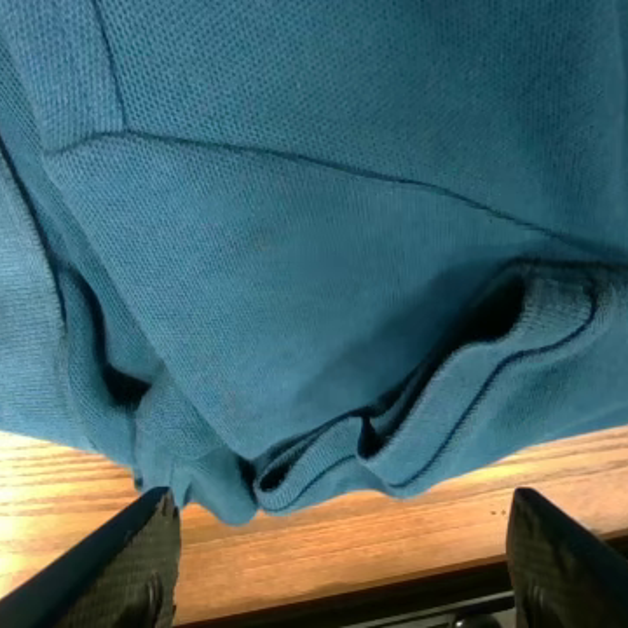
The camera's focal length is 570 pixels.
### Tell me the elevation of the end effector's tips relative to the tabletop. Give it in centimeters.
About 10.3 cm

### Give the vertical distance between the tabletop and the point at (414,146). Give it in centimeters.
About 3.3 cm

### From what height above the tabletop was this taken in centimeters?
About 15.4 cm

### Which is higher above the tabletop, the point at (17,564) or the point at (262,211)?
The point at (262,211)

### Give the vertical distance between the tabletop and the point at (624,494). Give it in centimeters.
About 0.0 cm

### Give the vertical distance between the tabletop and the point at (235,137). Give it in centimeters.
About 3.3 cm

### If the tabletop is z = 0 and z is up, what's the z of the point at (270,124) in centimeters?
About 3.3 cm

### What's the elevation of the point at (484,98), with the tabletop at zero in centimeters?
About 3.0 cm

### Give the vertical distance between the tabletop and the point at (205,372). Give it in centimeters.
About 3.3 cm

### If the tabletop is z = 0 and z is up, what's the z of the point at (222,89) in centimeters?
About 3.2 cm

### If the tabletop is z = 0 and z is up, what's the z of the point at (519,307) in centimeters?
About 3.8 cm

